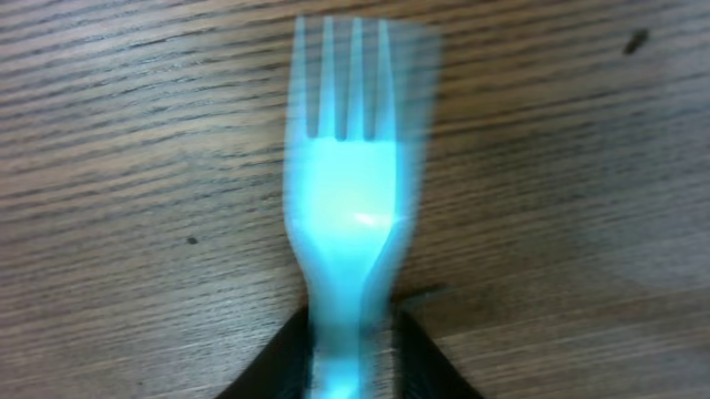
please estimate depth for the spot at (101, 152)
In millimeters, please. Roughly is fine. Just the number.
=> 84
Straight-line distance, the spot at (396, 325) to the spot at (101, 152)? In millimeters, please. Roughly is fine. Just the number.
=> 83
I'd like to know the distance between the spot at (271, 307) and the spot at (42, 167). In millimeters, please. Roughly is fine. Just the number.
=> 65
